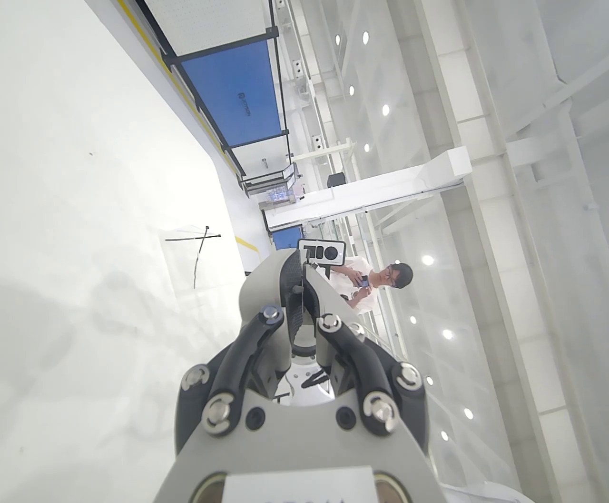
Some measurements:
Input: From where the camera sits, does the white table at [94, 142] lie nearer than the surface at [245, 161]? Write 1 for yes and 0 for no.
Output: 1
